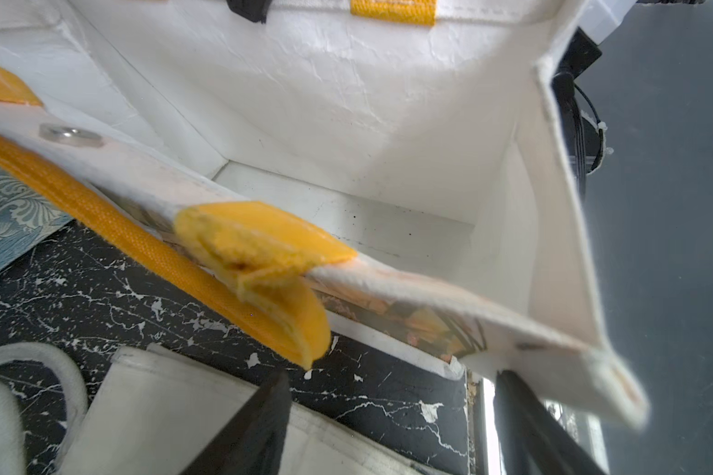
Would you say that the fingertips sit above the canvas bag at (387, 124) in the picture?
No.
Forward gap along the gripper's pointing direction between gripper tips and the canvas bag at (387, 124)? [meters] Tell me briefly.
I'd say 0.135 m.
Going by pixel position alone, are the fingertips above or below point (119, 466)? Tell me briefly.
The fingertips appear above point (119, 466) in the picture.
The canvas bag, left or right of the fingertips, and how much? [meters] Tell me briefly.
0.005 m to the left, more or less.
